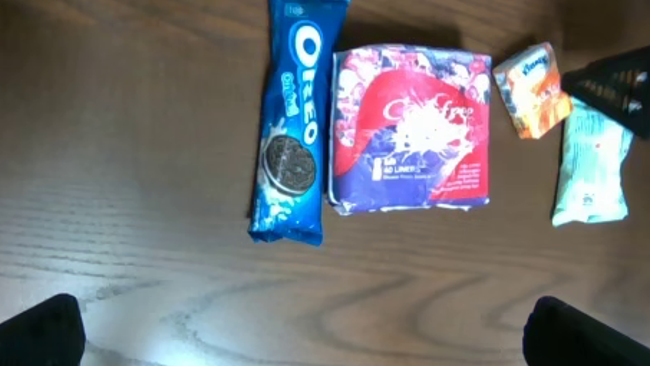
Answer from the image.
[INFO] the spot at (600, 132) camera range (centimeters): 46.5
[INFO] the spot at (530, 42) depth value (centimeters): 44.6
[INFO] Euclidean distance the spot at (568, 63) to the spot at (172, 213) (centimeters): 40.3
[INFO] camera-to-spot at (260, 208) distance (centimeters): 34.9
